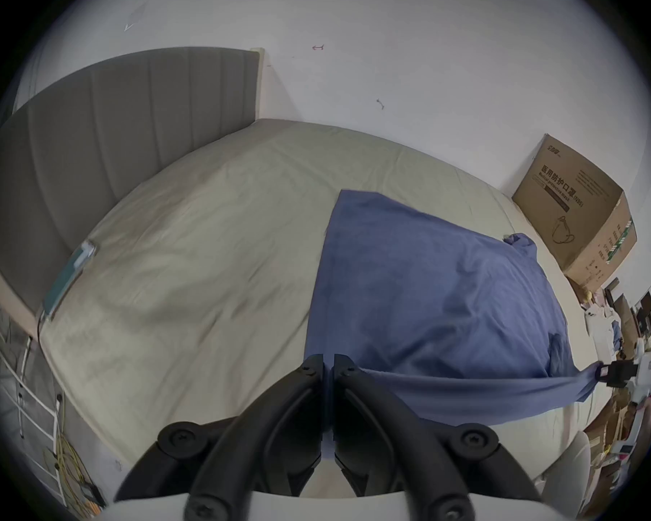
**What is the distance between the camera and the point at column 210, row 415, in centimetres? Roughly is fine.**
Approximately 13 cm.

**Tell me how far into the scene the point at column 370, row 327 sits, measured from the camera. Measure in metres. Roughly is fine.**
0.21 m from the camera.

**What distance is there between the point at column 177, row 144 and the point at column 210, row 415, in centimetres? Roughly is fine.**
Somewhere around 65 cm.

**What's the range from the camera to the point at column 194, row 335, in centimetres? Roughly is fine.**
Looks like 18 cm.

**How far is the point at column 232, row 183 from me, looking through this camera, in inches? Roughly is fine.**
Depth: 15 in.

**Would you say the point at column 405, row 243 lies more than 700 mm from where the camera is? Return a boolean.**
False

